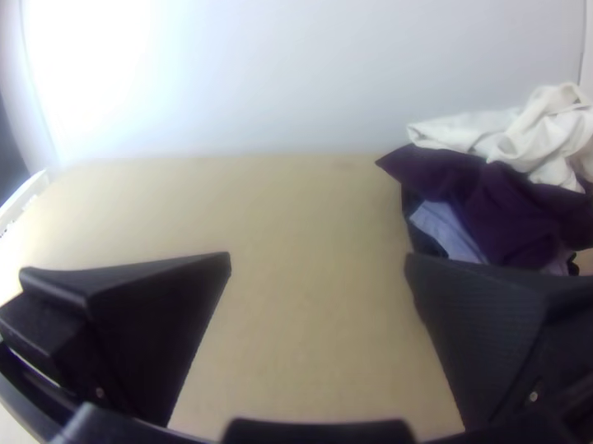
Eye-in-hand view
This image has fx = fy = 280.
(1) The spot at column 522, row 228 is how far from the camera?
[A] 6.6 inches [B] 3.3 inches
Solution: [A] 6.6 inches
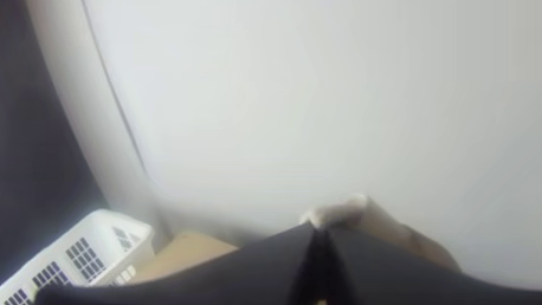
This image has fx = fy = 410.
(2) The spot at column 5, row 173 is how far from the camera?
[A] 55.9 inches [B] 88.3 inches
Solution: [A] 55.9 inches
